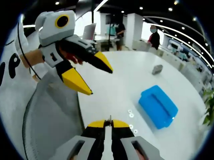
closer to viewer the spot at pixel (x=163, y=103) vs the spot at pixel (x=79, y=78): The spot at pixel (x=79, y=78)
depth offset the spot at pixel (x=109, y=56) relative to the spot at pixel (x=73, y=75): 55.6 cm
range to the spot at pixel (x=70, y=79): 8.2 cm
nearer to lens (the spot at pixel (x=166, y=62) / the spot at pixel (x=116, y=69)): The spot at pixel (x=116, y=69)
